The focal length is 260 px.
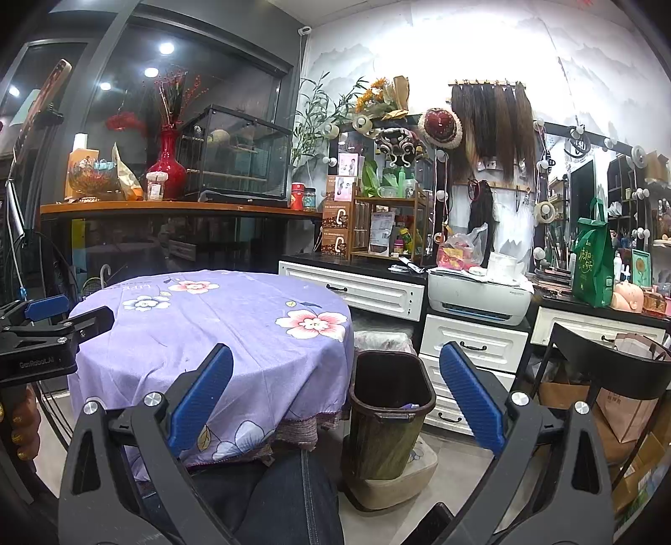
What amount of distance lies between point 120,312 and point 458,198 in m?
1.445

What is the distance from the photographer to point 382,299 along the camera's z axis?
106.6 centimetres

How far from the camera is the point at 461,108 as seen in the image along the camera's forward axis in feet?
3.481

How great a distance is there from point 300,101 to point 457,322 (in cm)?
180.3

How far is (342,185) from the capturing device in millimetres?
1423

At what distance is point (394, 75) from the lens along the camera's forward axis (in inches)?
47.99

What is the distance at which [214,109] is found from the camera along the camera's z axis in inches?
39.13

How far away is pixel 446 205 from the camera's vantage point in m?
1.180

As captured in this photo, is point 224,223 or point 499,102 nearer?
point 499,102

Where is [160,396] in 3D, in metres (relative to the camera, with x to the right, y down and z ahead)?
(-0.060, 0.043, 0.066)

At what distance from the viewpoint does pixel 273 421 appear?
33.4 centimetres

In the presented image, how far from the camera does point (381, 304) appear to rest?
1072 mm

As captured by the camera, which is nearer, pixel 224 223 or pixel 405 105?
pixel 405 105

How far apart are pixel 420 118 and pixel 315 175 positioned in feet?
2.653

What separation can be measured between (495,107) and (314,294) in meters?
1.298

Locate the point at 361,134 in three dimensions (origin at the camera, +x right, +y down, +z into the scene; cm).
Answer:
(16.1, -83.8, 142.5)

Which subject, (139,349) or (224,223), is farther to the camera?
(224,223)

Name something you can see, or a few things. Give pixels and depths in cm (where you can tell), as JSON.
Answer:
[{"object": "printer", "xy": [478, 298], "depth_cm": 81.6}, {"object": "black chair", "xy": [604, 377]}, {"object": "purple flowered cloth", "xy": [218, 319], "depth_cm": 50.5}, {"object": "dark brown bin", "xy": [388, 403]}]
